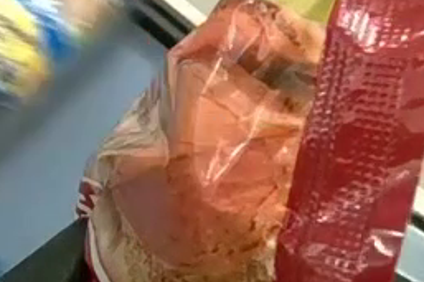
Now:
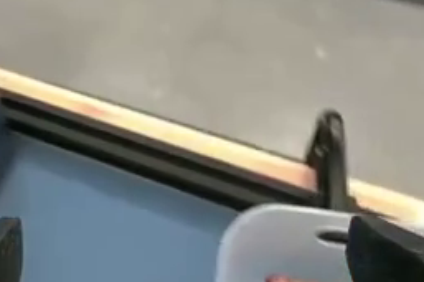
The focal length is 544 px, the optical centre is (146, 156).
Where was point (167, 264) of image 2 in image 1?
hidden
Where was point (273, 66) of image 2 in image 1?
hidden
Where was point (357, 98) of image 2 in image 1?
hidden
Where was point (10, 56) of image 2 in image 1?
out of view
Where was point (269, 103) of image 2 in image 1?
hidden
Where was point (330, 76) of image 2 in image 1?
hidden
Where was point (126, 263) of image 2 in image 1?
hidden
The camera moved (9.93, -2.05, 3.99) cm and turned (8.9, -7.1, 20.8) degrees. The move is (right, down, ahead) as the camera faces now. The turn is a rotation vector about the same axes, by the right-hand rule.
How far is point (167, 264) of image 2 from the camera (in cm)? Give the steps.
Same point in image 1: hidden, so can't triangulate
Depth ≈ 30.9 cm
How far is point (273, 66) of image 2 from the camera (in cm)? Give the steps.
Same point in image 1: hidden, so can't triangulate
Depth ≈ 135.8 cm
